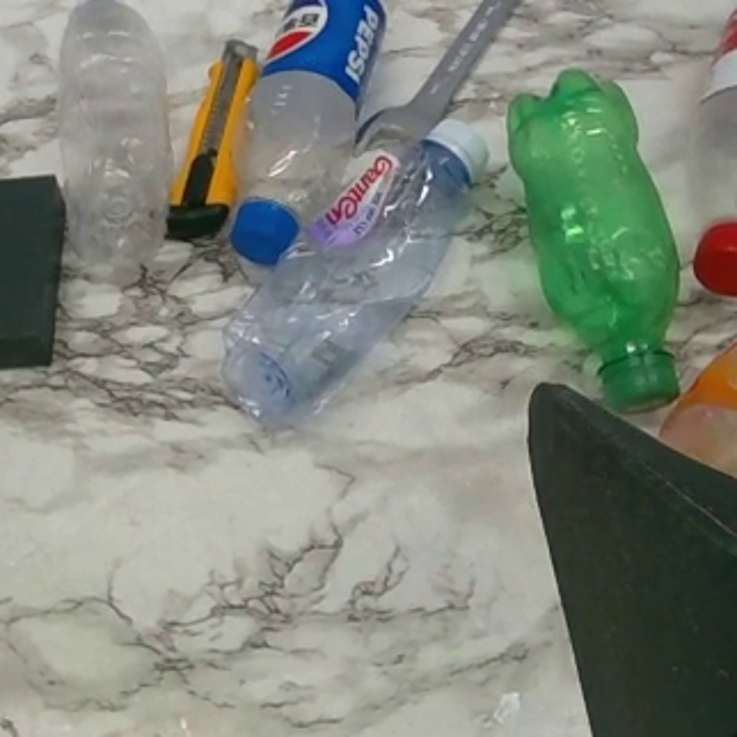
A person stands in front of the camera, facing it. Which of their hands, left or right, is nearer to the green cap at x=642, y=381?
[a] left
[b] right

a

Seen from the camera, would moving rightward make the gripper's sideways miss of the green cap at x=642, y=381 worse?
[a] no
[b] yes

a

